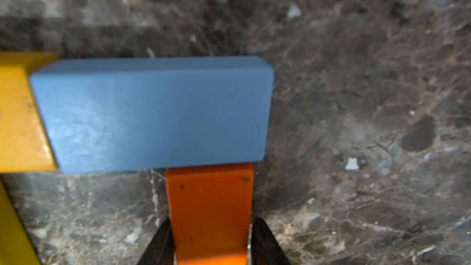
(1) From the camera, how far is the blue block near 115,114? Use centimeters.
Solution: Around 5.6cm
